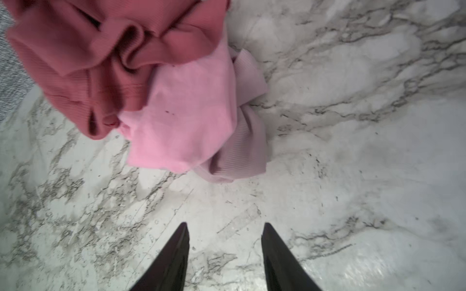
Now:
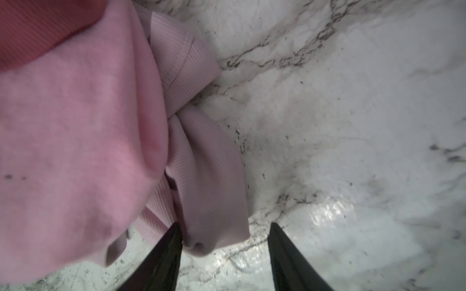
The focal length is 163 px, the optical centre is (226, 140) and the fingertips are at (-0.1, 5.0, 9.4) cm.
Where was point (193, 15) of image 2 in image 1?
[292, 74]
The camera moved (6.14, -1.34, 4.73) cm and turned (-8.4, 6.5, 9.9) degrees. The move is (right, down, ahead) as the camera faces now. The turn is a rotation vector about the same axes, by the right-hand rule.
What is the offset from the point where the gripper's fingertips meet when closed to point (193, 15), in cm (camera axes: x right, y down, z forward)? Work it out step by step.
Match in image 1: (292, 74)
Lens distortion: small
With the camera's turn undone = (292, 74) rotated by (8.4, -6.5, -9.9) degrees = (261, 38)
Disparity in x = 261 − 193 = 68 px
Pixels from centre = 261 − 226 = 35 px
Depth = (focal length × move right − pixels from centre × move ahead) / disparity = (163 × 6.14 − 35 × 4.73) / 68 = (1000.82 − 165.55) / 68 = 835.27 / 68 = 12.3 cm
Right of the camera ≈ -2.5 cm
Down from the camera ≈ -8.8 cm
Offset = (right, down, depth) − fingertips = (-2.5, -8.8, 12.3) − (-0.1, 5.0, 9.4) = (-2.4, -13.8, 2.9) cm
Between the fingers? no
